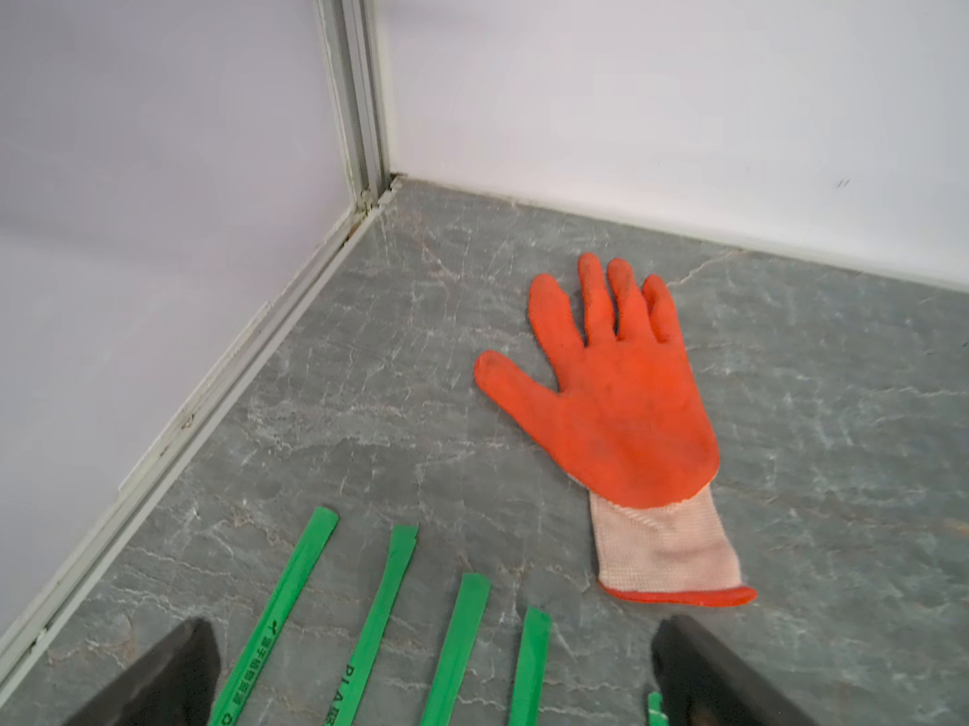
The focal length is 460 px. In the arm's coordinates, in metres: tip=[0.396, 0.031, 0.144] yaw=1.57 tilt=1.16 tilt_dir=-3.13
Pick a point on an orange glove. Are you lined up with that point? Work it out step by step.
Orange glove: at (625, 430)
Where the gripper would land if it went straight down: (436, 717)
Gap right in the image ≈ 0.114 m
Gap up in the image ≈ 0.128 m
Image right, in the arm's axes = (cos(yaw), sin(yaw)) = (cos(1.57), sin(1.57)) = (0.001, 1.000)
Image up, in the arm's axes = (-sin(yaw), cos(yaw)) = (-1.000, 0.001)
Move = gap right × image right + gap up × image up = 0.114 × (0.001, 1.000) + 0.128 × (-1.000, 0.001) = (-0.128, 0.114) m
Goal = tip + move = (0.396, 0.031) + (-0.128, 0.114) = (0.268, 0.145) m
Length of the move = √((-0.128)² + 0.114²) = 0.171 m
Lined up (within 0.02 m)? 0.171 ≥ 0.02, so no
